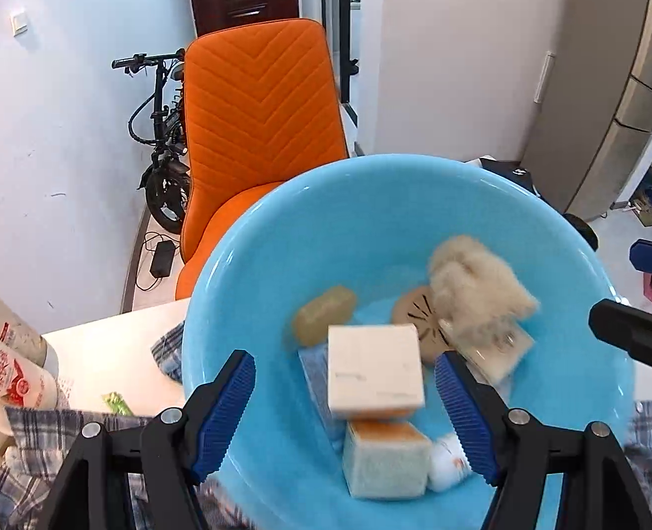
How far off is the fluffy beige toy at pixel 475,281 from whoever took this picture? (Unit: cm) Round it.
The fluffy beige toy at pixel 475,281 sits about 21 centimetres away.
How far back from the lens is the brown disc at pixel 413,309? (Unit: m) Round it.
I'd estimate 0.26 metres.
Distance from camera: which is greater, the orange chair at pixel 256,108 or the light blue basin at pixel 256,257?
the orange chair
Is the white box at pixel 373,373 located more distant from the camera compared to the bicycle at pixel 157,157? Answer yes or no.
No
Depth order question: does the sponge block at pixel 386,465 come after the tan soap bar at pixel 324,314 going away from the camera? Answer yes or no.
No
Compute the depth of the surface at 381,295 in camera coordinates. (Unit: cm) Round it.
About 28 centimetres from the camera.
